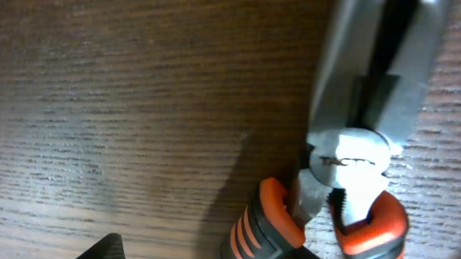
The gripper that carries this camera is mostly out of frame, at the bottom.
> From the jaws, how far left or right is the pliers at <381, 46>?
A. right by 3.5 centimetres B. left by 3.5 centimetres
A
